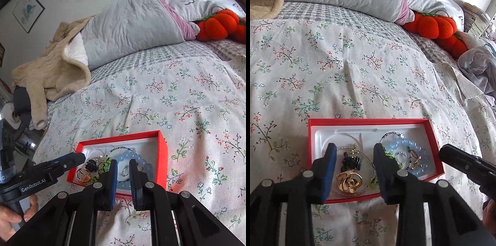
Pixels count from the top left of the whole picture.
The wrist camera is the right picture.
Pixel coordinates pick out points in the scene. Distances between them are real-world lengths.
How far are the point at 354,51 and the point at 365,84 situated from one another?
0.342ft

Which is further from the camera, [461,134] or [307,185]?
[461,134]

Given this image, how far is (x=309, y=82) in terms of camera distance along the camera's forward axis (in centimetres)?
23.6

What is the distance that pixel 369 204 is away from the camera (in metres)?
0.17

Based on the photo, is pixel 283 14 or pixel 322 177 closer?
pixel 322 177

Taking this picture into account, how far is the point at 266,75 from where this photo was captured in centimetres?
20.2

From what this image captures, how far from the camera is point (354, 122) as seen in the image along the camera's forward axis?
168mm

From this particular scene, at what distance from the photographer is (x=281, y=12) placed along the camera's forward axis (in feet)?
0.82

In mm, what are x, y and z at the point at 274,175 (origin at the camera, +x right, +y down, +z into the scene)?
(-117, 68, 131)

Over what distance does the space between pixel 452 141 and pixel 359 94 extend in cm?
26.2

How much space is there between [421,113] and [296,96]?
26.0 cm

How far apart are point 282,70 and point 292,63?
1.24 inches

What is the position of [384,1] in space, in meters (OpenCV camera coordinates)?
(0.071, -0.503, 0.416)

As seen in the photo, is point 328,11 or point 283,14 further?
point 328,11

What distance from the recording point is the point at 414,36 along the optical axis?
63.0 cm

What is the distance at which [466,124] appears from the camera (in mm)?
373

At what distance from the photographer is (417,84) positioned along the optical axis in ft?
1.26
